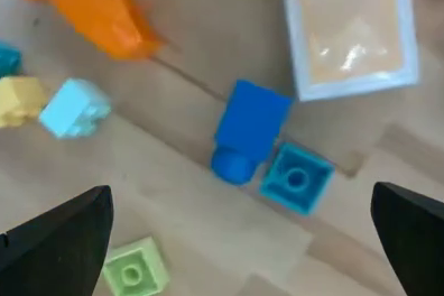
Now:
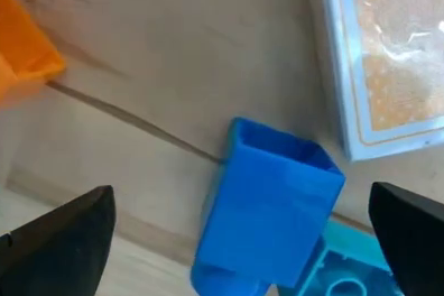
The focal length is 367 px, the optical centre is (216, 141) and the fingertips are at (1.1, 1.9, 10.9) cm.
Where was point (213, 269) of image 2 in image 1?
[225, 149]
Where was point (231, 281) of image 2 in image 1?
[234, 156]
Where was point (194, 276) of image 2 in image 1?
[213, 159]
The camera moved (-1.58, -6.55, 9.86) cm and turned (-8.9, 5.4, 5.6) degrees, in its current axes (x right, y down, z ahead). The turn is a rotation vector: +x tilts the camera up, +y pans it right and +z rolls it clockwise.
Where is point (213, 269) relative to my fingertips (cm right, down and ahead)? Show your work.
In image 1: (225, 149)
Lens distortion: small
Corrected for the turn = (225, 149) rotated by (8.9, -5.4, -5.6) degrees = (188, 92)
Shift in y = 92 - 269 = -177 px
Pixels from centre = 92 - 141 = -49 px
Depth = (focal length · move down - pixels from centre · move ahead) / shift = (367 · (-6.55) - (-49) · 9.86) / (-177) = (-2403.85 - (-483.14)) / (-177) = -1920.71 / (-177) = 10.9 cm
Right of the camera = (x - centre x) · depth / focal length = (213 - 216) · 10.9 / 367 = -0.1 cm
Down from the camera = (y - centre y) · depth / focal length = (269 - 141) · 10.9 / 367 = 3.8 cm
From the fingertips = (right, down, depth) - fingertips = (-0.1, 3.8, 10.9) - (1.1, 1.9, 10.9) = (-1.2, 1.9, 0.0) cm
Between the fingers? maybe
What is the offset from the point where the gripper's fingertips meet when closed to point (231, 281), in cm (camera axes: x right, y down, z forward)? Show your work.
In image 1: (234, 156)
Lens distortion: small
Corrected for the turn = (234, 156) rotated by (8.9, -5.4, -5.6) degrees = (198, 99)
Shift in y = 99 - 281 = -182 px
Pixels from centre = 99 - 141 = -42 px
Depth = (focal length · move down - pixels from centre · move ahead) / shift = (367 · (-6.55) - (-42) · 9.86) / (-182) = (-2403.85 - (-414.12)) / (-182) = -1989.73 / (-182) = 10.9 cm
Right of the camera = (x - centre x) · depth / focal length = (231 - 216) · 10.9 / 367 = 0.4 cm
Down from the camera = (y - centre y) · depth / focal length = (281 - 141) · 10.9 / 367 = 4.2 cm
From the fingertips = (right, down, depth) - fingertips = (0.4, 4.2, 10.9) - (1.1, 1.9, 10.9) = (-0.7, 2.3, 0.0) cm
Between the fingers? no
